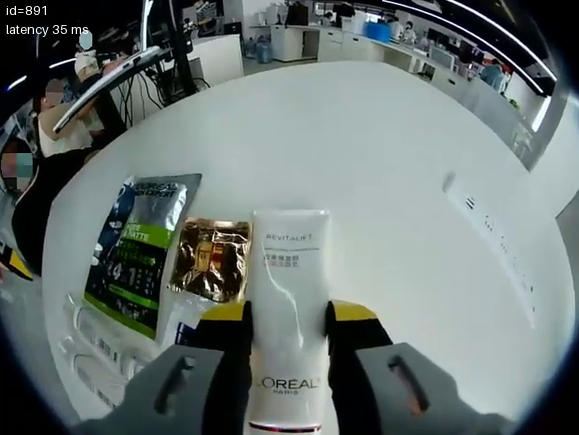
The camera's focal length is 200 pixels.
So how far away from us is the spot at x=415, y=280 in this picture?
roughly 0.127 m
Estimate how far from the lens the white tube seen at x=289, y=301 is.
roughly 0.105 m
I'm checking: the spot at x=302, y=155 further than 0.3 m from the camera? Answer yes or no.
no
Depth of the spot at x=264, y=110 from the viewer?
roughly 0.253 m
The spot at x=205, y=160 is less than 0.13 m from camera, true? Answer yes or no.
no
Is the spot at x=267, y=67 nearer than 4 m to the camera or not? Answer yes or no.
yes
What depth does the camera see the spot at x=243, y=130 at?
roughly 0.225 m
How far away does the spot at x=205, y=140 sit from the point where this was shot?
roughly 0.217 m
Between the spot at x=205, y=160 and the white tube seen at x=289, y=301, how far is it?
roughly 0.172 m
